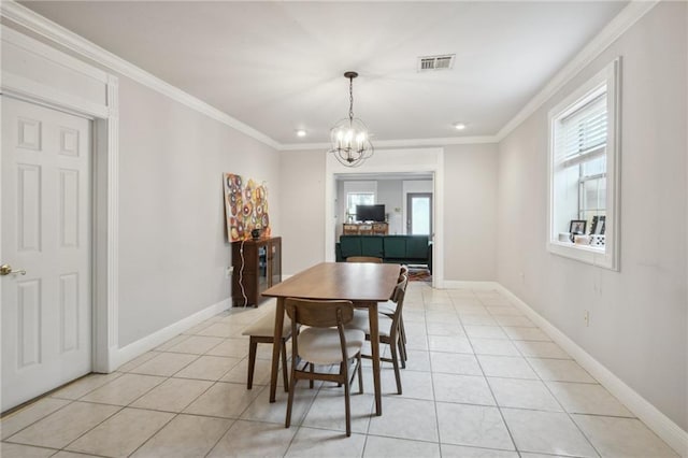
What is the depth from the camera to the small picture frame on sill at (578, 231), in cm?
314.4
